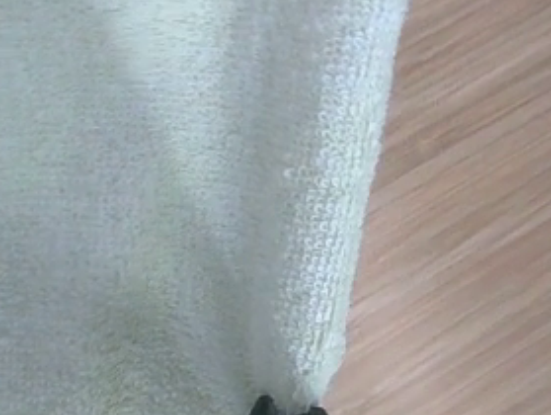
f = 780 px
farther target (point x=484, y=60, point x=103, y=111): Point x=484, y=60.
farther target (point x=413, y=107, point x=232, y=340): Point x=413, y=107.
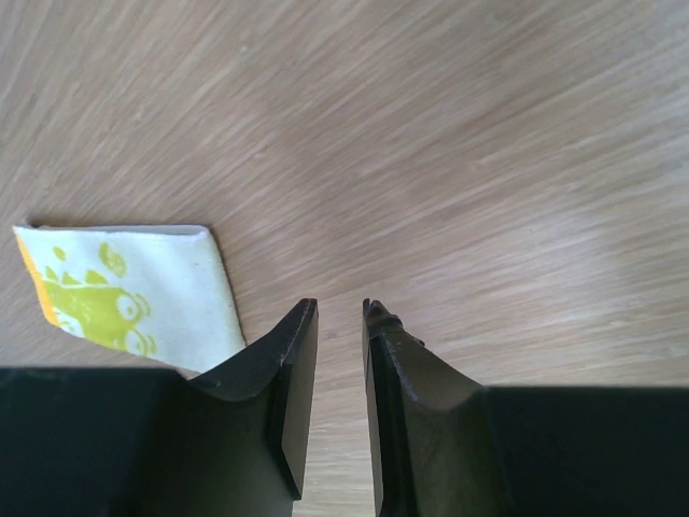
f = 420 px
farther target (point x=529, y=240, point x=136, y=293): Point x=136, y=293.
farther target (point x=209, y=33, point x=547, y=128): Point x=209, y=33.
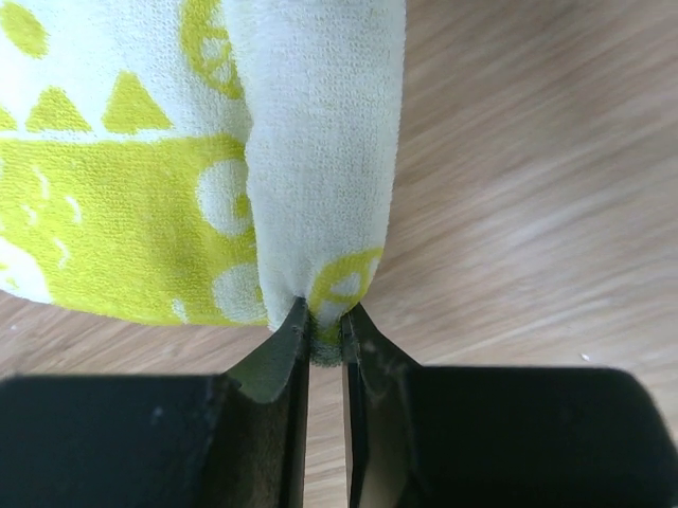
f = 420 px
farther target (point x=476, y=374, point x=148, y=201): Point x=148, y=201.
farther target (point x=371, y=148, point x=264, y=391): Point x=371, y=148.
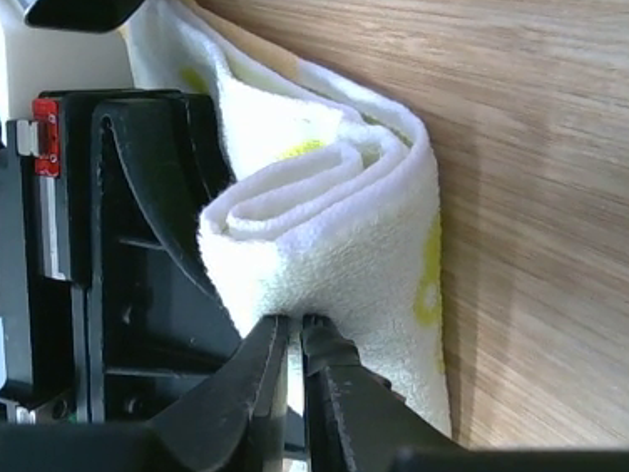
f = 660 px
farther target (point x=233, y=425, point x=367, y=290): Point x=367, y=290.
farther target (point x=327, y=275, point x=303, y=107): Point x=303, y=107.
